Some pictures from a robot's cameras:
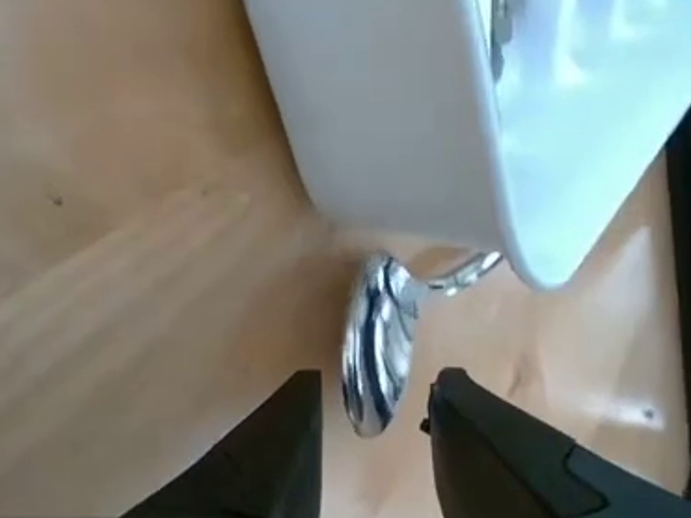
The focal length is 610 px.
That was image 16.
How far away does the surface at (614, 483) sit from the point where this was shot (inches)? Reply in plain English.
The surface at (614, 483) lies at roughly 2.6 in from the camera.

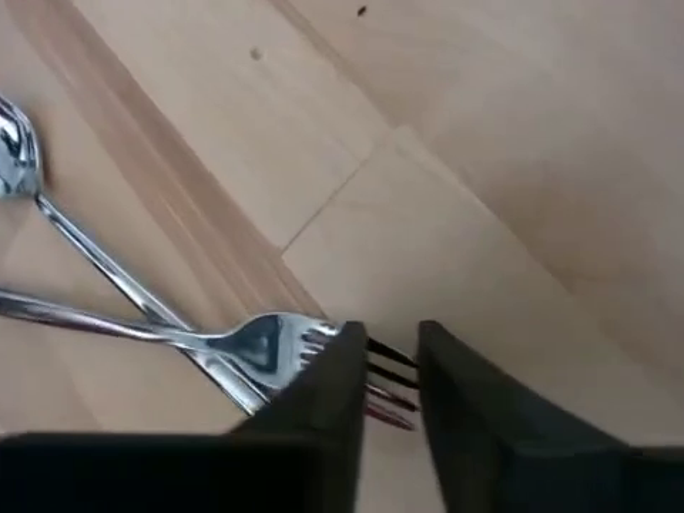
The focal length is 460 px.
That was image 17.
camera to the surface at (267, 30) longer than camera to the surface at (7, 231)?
nope

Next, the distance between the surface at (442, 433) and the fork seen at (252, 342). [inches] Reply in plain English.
As the crow flies, the surface at (442, 433) to the fork seen at (252, 342) is 2.2 in.

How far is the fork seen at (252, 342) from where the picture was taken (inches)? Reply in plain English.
The distance between the lens and the fork seen at (252, 342) is 4.7 in.

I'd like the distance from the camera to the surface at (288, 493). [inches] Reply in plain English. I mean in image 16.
From the lens, the surface at (288, 493) is about 2.7 in away.

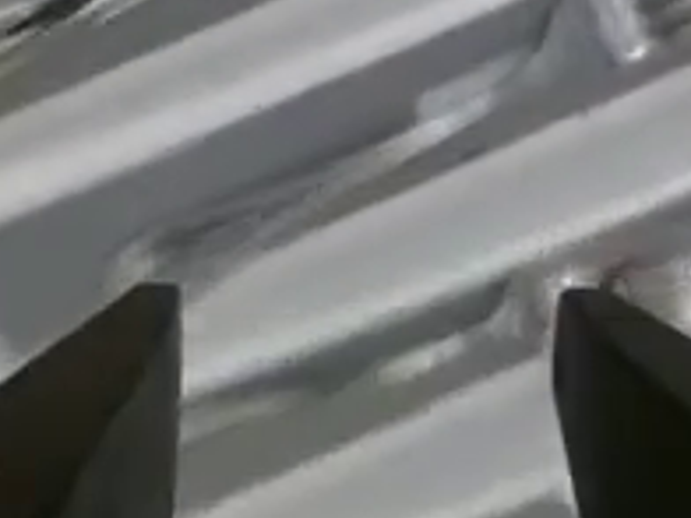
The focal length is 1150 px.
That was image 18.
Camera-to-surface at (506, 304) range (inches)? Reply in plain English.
The z-distance from the camera to the surface at (506, 304) is 11.8 in.

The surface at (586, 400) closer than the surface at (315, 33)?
yep

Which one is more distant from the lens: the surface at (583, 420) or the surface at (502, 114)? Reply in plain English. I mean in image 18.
Checking the surface at (583, 420) against the surface at (502, 114), the farther from the camera turns out to be the surface at (502, 114).

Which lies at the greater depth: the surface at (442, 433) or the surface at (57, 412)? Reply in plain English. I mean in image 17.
Of the surface at (442, 433) and the surface at (57, 412), the more distant from the viewpoint is the surface at (57, 412).

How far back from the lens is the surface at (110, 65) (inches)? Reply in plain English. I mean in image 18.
The estimated depth of the surface at (110, 65) from the camera is 10.2 in.

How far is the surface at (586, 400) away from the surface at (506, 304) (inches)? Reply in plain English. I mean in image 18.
Between the surface at (586, 400) and the surface at (506, 304), the distance is 7.8 in.

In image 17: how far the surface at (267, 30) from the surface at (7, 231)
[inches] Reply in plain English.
Between the surface at (267, 30) and the surface at (7, 231), the distance is 4.8 in.

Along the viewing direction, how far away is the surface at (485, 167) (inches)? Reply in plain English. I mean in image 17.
The depth of the surface at (485, 167) is 3.7 in.

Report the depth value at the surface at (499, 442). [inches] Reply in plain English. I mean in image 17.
The surface at (499, 442) lies at roughly 2.4 in from the camera.

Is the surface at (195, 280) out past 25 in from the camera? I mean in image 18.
nope

